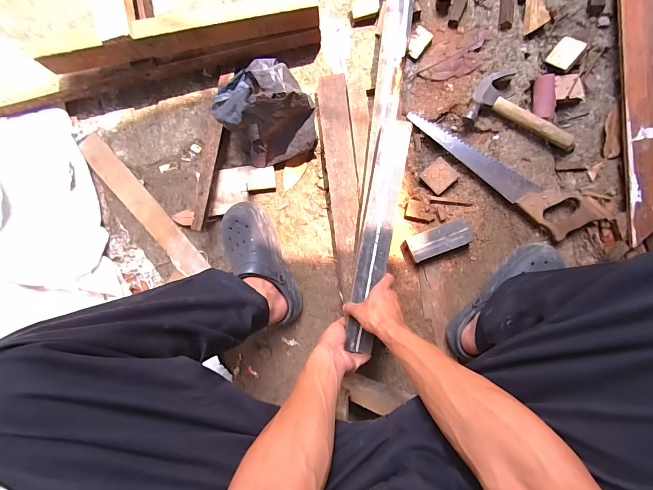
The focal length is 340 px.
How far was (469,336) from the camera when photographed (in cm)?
63.7

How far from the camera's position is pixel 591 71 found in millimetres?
703

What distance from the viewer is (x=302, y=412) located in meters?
0.38

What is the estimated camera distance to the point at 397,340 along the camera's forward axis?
461mm

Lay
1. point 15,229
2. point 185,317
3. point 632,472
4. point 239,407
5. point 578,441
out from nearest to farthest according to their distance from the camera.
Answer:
point 632,472
point 578,441
point 239,407
point 185,317
point 15,229

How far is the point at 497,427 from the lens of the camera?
30.5 centimetres

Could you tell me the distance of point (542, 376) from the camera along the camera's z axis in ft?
1.12

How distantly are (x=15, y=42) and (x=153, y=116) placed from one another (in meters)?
0.39

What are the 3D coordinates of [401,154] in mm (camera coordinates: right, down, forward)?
(136, -163, 609)

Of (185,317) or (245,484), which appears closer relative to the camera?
(245,484)

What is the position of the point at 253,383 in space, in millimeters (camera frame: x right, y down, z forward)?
(-171, 324, 785)

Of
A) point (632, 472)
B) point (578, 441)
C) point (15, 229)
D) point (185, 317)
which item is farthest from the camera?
point (15, 229)

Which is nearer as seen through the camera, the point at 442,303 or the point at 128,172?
the point at 442,303

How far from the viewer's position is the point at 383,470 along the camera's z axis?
1.152ft

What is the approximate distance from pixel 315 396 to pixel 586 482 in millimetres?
262

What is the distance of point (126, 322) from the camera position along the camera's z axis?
1.322 feet

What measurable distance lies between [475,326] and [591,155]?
43.4cm

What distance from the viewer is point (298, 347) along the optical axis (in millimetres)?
777

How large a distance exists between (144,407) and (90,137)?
0.72m

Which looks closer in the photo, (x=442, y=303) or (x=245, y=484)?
(x=245, y=484)

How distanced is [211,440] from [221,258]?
0.48 m

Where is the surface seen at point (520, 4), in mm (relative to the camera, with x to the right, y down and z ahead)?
(406, -504, 706)

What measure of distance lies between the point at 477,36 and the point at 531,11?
0.11m
